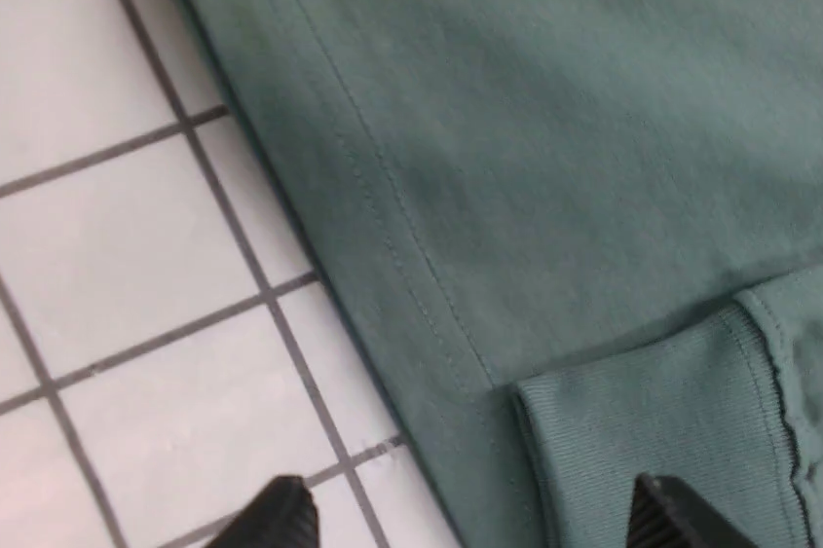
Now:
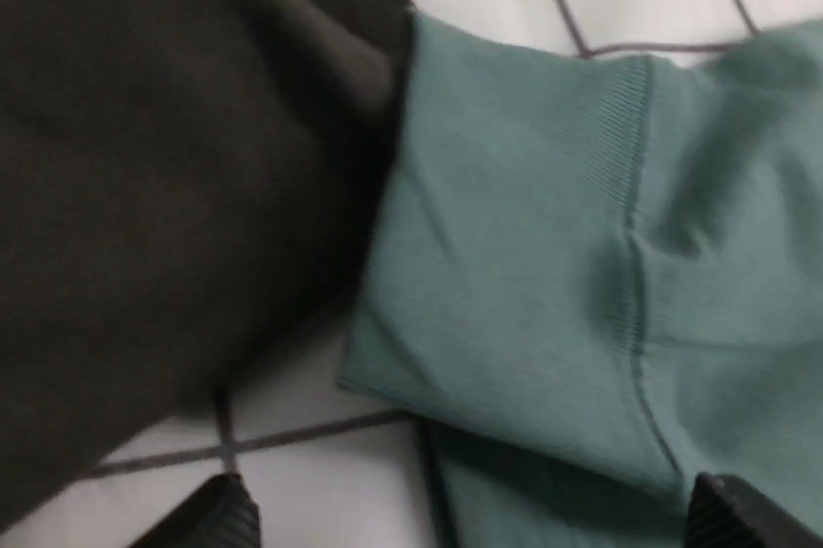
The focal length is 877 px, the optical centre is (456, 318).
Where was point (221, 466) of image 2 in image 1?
on the gripper
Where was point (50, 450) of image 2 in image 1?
out of view
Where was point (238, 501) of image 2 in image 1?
on the gripper
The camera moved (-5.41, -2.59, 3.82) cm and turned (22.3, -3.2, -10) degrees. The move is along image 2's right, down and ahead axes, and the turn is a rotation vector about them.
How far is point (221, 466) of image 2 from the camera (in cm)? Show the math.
Same point in image 1: it moves with the camera, so can't triangulate
Estimated depth ≈ 15.6 cm
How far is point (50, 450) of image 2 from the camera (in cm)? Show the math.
Same point in image 1: out of view, so can't triangulate
Estimated depth ≈ 14.1 cm
